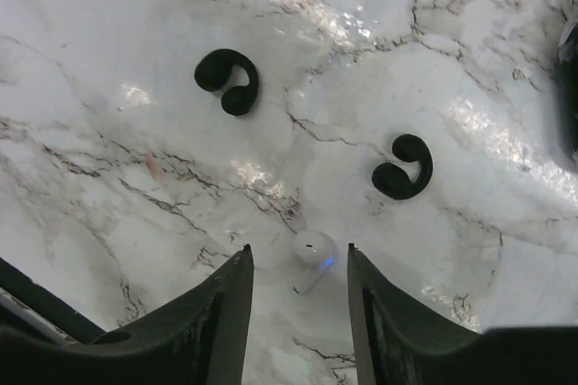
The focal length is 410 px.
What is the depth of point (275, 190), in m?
0.183
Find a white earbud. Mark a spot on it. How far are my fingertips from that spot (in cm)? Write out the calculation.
Where the fingertips would meet: pixel (299, 261), depth ≈ 14.9 cm
White earbud: pixel (311, 246), depth ≈ 18.7 cm
Ahead = object depth − fingertip depth = 18.7 − 14.9 = 3.8 cm
Right of the fingertips ≈ 0.4 cm
Down from the fingertips ≈ -0.2 cm
Total distance = √(ahead² + right² + down²) = √(3.8² + 0.4² + (-0.2)²) = 3.8 cm
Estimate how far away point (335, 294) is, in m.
0.191
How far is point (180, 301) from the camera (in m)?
0.098
